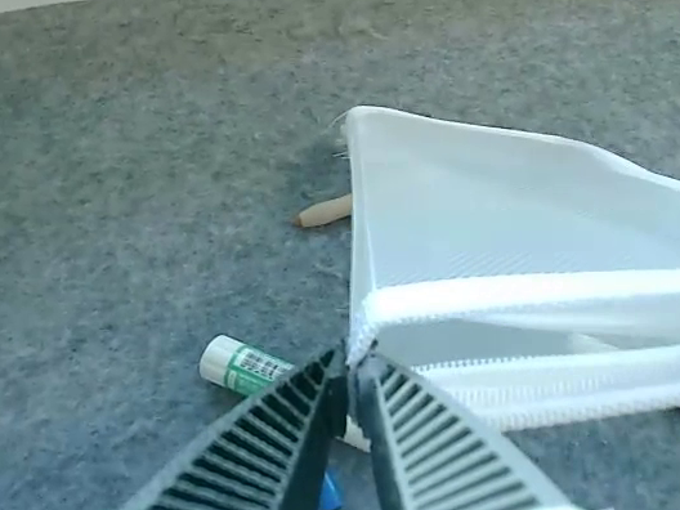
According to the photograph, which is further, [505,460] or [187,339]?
[187,339]

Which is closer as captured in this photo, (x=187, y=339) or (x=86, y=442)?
(x=86, y=442)

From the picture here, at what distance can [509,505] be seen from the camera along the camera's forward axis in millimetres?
81

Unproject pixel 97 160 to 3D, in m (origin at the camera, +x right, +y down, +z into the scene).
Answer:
(-0.136, -0.053, 0.337)

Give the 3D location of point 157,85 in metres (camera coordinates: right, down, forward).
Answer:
(-0.114, -0.106, 0.375)

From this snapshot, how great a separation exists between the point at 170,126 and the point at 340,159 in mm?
105

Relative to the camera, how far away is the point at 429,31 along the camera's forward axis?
15.67 inches

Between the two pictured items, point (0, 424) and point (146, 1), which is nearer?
point (0, 424)

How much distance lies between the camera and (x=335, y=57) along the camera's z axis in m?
0.386

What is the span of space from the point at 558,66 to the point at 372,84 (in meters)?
0.119

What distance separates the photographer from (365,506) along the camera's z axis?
0.216 metres

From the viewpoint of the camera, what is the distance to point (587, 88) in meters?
0.356

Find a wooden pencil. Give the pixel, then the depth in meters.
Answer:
(322, 213), 0.303 meters

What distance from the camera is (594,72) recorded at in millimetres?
364

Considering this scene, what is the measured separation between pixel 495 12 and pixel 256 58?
168 mm

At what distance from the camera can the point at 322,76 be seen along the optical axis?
0.375 m

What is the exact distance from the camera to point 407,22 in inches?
15.96

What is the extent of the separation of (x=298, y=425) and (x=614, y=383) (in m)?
0.068
